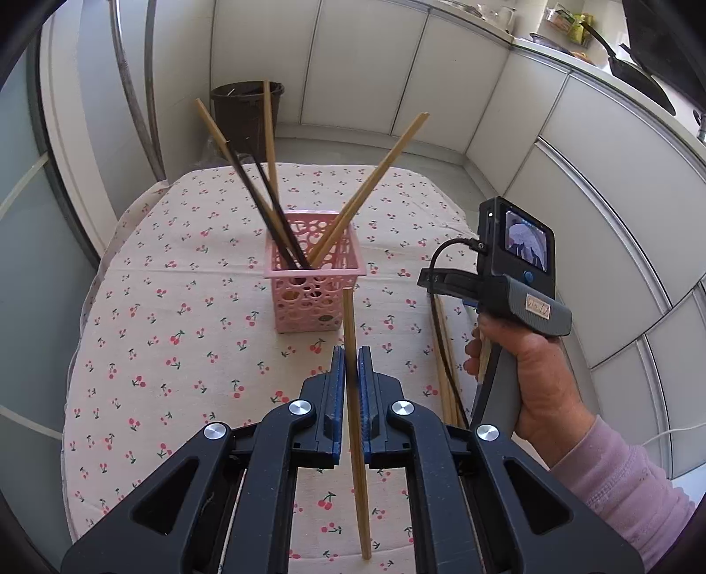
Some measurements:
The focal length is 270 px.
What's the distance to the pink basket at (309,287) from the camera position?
21.5 centimeters

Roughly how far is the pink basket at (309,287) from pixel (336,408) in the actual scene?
14.2 centimeters

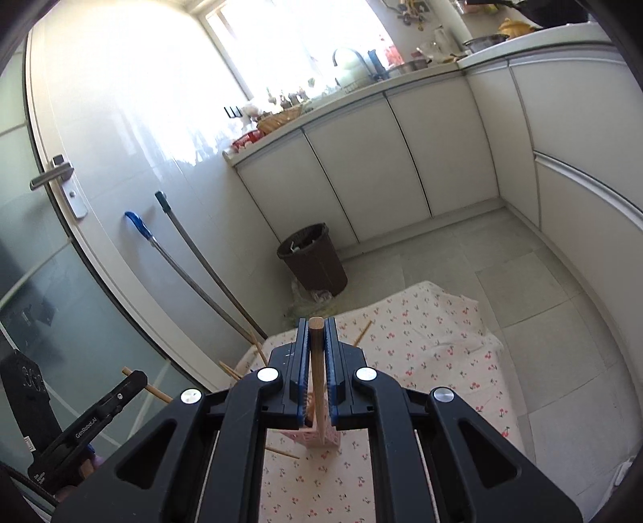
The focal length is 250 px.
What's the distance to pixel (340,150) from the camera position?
102.2 centimeters

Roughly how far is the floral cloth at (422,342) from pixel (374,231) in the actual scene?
86.5 centimeters

